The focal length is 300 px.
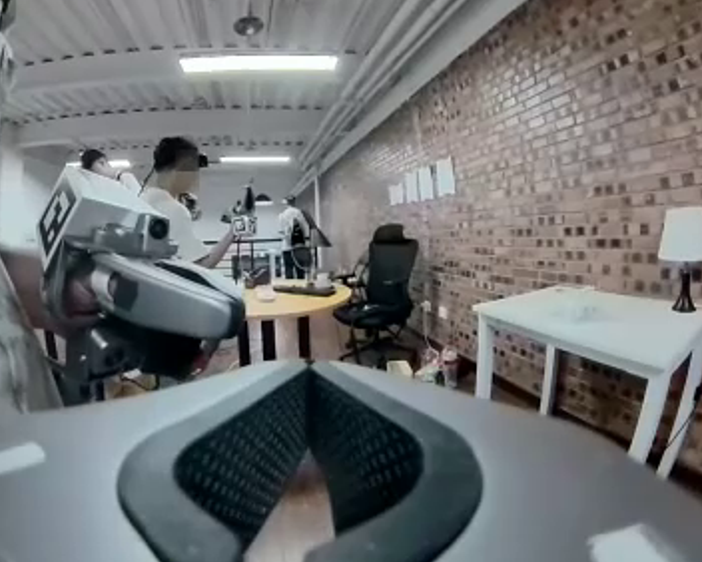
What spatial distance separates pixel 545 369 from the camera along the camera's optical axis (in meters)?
1.515

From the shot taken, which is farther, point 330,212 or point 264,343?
point 330,212

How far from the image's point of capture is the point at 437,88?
2.068 metres

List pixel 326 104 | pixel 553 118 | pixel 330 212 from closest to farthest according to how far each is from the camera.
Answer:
pixel 553 118 < pixel 326 104 < pixel 330 212

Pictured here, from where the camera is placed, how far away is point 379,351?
97.00 inches

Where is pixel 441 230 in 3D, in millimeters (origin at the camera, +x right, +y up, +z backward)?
(736, 393, -2384)

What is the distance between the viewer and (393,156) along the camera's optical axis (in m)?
2.941

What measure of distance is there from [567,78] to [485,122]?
63.3 centimetres

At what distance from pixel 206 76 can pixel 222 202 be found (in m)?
2.440

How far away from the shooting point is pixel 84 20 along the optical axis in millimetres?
1245

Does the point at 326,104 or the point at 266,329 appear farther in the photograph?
the point at 326,104

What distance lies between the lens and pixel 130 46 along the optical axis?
5.762 ft

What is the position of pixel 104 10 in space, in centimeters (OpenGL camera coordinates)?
(-185.6, 198.4, -122.6)

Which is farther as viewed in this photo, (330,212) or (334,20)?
(330,212)

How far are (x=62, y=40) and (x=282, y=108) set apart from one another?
9.448ft

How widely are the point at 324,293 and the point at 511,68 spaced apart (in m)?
1.713

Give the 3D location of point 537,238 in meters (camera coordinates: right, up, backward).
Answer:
(1.030, 0.199, -1.546)

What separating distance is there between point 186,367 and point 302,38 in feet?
9.943

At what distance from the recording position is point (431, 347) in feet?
8.914

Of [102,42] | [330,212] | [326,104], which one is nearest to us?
[102,42]

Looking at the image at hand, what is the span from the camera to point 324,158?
4796 mm

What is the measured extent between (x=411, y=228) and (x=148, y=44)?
305.7 cm

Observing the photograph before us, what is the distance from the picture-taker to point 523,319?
107.5 cm
